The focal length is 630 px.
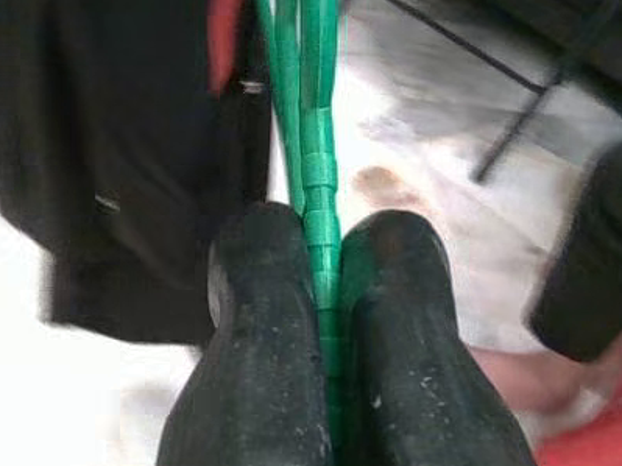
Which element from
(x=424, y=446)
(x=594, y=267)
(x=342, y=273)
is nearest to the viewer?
(x=424, y=446)

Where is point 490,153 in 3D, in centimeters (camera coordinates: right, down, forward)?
(32.3, -14.3, 115.6)

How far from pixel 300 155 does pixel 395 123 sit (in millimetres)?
1124

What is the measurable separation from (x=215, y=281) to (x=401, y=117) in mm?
1165

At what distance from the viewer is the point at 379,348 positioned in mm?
68

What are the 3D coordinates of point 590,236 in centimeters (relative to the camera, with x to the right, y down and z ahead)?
(30.4, 0.4, 70.1)

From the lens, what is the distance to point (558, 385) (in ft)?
2.921

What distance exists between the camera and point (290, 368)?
0.062 m

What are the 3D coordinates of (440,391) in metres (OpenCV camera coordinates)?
(0.013, 0.016, 0.062)

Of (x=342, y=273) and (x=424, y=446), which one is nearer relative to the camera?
(x=424, y=446)

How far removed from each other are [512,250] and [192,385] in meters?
1.081

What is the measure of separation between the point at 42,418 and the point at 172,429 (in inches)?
30.63

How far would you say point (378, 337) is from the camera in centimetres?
6.9

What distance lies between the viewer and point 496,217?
3.671 feet

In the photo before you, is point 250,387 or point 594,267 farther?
point 594,267

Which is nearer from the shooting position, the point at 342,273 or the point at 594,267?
the point at 342,273

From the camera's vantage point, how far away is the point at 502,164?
120.4cm

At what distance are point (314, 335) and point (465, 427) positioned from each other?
0.019 meters

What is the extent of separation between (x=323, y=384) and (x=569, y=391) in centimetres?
93.1

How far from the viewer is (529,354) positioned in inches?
35.93

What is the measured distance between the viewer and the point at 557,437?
0.878 meters

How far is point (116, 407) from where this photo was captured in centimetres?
77.5

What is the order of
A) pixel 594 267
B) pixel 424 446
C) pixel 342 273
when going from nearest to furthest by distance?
pixel 424 446 < pixel 342 273 < pixel 594 267
